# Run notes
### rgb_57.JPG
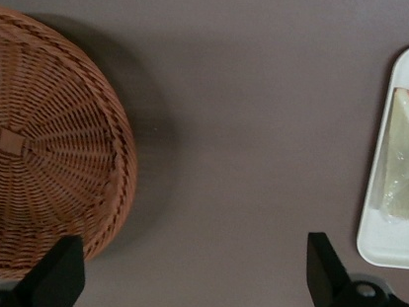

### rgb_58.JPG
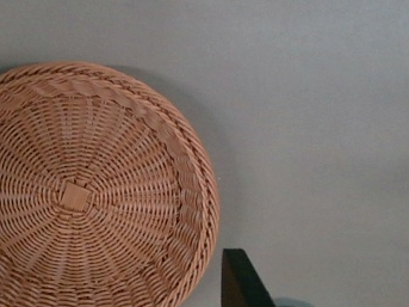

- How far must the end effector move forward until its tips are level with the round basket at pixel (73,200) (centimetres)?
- approximately 32 centimeters
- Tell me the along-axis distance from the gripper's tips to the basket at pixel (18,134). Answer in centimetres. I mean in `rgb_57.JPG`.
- approximately 25 centimeters
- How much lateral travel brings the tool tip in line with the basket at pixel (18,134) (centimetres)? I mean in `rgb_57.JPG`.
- left 24 centimeters
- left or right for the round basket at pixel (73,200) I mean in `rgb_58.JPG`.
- left
